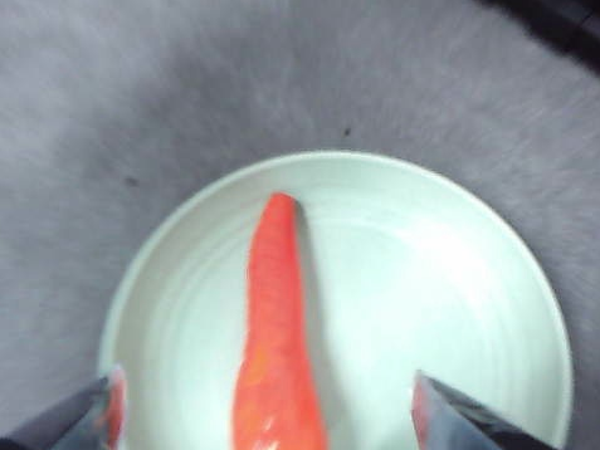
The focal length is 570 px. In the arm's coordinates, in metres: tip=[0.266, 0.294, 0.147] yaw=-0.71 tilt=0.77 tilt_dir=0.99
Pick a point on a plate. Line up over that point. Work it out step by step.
Plate: pixel (420, 282)
Going straight down, the gripper lands at: (296, 437)
Error right in the picture ≈ 0.058 m
Error up in the picture ≈ 0.075 m
Picture right, in the arm's axes = (cos(yaw), sin(yaw)) = (cos(-0.71), sin(-0.71)) = (0.758, -0.652)
Picture up, in the arm's axes = (-sin(yaw), cos(yaw)) = (0.652, 0.758)
Move = error right × picture right + error up × picture up = 0.058 × (0.758, -0.652) + 0.075 × (0.652, 0.758) = (0.093, 0.019) m
Target = tip + move = (0.266, 0.294) + (0.093, 0.019) = (0.359, 0.313) m
Length of the move = √(0.093² + 0.019²) = 0.095 m
Lined up before moving (within 0.02 m)? 0.095 ≥ 0.02, so no
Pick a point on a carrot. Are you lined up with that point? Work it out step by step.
Carrot: pixel (278, 429)
Going straight down, the gripper lands at: (296, 437)
Error right in the picture ≈ -0.007 m
Error up in the picture ≈ 0.003 m
Picture right, in the arm's axes = (cos(yaw), sin(yaw)) = (cos(-0.71), sin(-0.71)) = (0.758, -0.652)
Picture up, in the arm's axes = (-sin(yaw), cos(yaw)) = (0.652, 0.758)
Move = error right × picture right + error up × picture up = -0.007 × (0.758, -0.652) + 0.003 × (0.652, 0.758) = (-0.003, 0.007) m
Target = tip + move = (0.266, 0.294) + (-0.003, 0.007) = (0.263, 0.301) m
Length of the move = √((-0.003)² + 0.007²) = 0.008 m
Lined up (within 0.02 m)? 0.008 < 0.02, so yes
